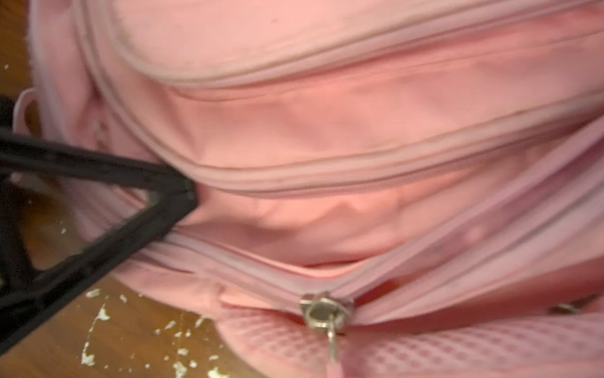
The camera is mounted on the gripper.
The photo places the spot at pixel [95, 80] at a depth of 164 millimetres.
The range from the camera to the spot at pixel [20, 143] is 120 millimetres.
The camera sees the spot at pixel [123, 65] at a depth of 151 millimetres.
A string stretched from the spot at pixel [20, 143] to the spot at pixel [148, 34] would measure 60 millimetres.
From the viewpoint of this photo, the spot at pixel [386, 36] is 107 millimetres away.
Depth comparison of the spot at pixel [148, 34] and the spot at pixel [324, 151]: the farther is the spot at pixel [148, 34].
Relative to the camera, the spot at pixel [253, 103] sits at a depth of 130 millimetres.
